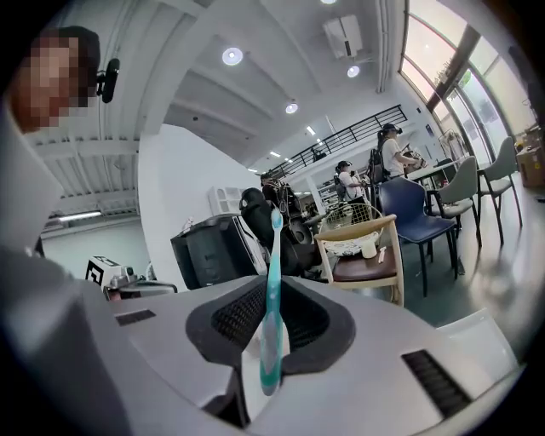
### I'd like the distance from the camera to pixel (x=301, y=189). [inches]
around 248.6 inches

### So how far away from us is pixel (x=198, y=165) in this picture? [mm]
around 2631 millimetres

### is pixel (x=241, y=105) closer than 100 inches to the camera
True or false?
false

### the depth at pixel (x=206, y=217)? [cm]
around 245.3 centimetres

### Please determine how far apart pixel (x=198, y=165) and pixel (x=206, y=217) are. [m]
around 1.249 metres

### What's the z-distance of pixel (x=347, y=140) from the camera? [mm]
around 4763 millimetres

